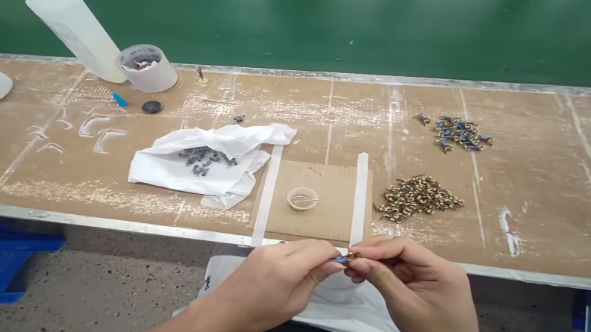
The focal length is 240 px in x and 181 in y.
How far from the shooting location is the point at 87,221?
29.5 cm

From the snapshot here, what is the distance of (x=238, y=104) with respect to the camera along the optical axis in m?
0.433

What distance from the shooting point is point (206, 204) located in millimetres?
324

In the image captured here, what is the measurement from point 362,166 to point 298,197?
0.411ft

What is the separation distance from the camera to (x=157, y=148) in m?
0.333

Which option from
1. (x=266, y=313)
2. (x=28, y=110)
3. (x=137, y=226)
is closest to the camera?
(x=266, y=313)

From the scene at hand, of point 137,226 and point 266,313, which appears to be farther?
point 137,226

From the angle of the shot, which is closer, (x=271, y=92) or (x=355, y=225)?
(x=355, y=225)

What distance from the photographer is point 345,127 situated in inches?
16.57

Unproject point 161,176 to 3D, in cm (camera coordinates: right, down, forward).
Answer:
(-20.0, 1.9, 32.9)

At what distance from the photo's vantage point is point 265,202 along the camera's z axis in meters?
0.330

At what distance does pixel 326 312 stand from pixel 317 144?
1.141 feet

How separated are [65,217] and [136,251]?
2.663 feet

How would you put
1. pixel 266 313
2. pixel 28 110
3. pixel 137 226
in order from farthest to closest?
pixel 28 110, pixel 137 226, pixel 266 313

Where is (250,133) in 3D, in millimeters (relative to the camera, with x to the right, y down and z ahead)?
(-66, -60, 343)

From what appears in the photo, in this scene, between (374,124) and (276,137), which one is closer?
(276,137)

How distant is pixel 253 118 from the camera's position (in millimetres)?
418

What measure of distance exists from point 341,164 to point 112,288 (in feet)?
3.823

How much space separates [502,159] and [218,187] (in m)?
0.433

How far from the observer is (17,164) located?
13.04 inches

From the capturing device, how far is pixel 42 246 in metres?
0.886

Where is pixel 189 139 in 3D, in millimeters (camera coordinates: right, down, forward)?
(-147, -49, 319)

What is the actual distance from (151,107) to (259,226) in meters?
0.337
